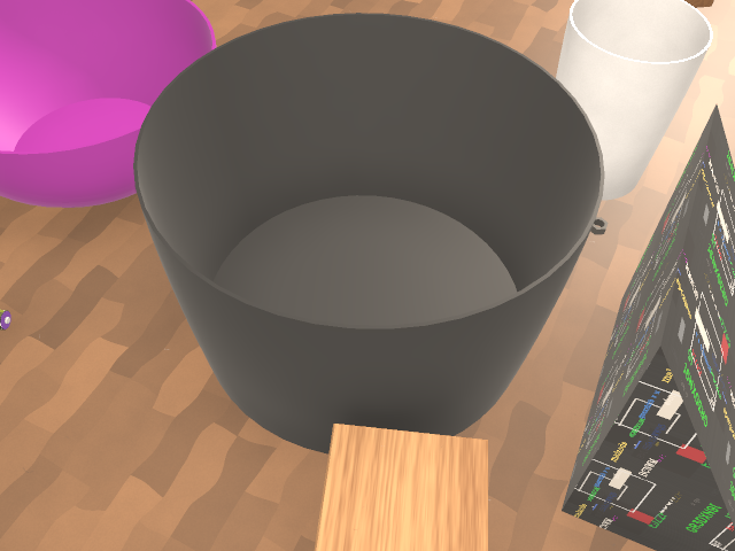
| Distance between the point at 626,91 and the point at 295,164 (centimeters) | 18.5 |
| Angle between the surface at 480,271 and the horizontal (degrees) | 0 |
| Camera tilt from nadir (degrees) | 39 |
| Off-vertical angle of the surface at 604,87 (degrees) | 3 |
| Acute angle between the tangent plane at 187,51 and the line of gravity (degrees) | 21 |
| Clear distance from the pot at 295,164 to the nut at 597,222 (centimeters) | 6.0 |
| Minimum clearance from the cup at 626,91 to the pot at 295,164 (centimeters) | 5.4 |
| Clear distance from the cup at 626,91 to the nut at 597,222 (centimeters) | 1.9 |
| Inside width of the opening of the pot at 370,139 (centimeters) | 19.1 |
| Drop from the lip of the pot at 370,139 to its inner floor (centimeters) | 11.7 |
